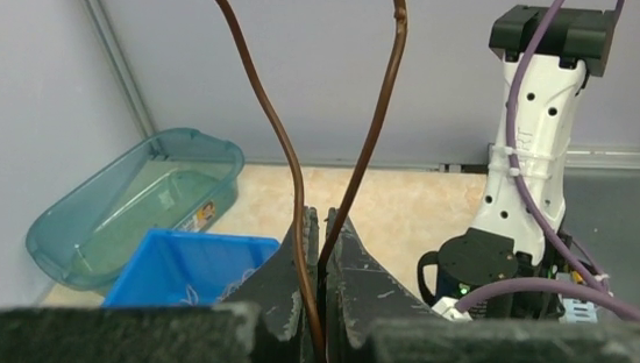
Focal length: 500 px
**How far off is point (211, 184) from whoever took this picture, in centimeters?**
99.9

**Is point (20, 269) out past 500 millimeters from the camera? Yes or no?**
yes

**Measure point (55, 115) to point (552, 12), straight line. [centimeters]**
81.0

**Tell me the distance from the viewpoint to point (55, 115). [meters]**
0.880

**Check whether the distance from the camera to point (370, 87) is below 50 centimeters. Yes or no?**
no

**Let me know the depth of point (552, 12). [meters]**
0.422

